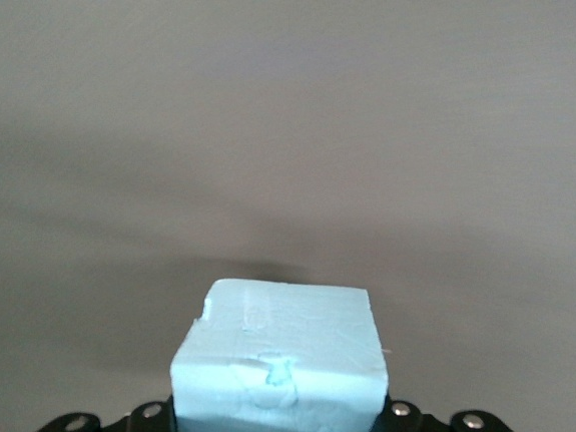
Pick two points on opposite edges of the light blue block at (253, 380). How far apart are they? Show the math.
Physical size ≈ 5.9 cm
Edges: (172, 380), (387, 380)
Apparent size = 387 − 172 = 215 px
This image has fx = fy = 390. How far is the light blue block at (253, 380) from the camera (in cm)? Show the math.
Distance = focal length × physical size / apparent size = 390 × 5.9 / 215 = 10.7 cm
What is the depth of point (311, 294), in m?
0.143
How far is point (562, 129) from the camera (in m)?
0.191
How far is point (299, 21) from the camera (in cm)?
16.6
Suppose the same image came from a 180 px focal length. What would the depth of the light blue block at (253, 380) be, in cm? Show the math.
Distance = focal length × physical size / apparent size = 180 × 5.9 / 215 = 4.9 cm
